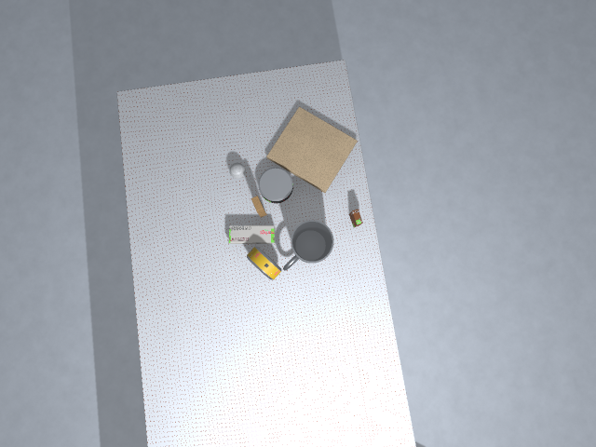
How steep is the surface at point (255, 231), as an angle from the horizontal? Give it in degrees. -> roughly 0°
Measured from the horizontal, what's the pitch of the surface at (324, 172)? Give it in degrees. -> roughly 0°
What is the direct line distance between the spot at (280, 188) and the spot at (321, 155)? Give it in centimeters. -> roughly 14 cm
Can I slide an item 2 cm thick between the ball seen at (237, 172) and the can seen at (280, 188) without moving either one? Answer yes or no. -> yes
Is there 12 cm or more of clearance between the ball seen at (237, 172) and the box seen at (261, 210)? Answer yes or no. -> no
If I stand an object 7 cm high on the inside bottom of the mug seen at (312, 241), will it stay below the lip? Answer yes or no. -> yes
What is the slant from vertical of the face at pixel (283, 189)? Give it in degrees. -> roughly 89°
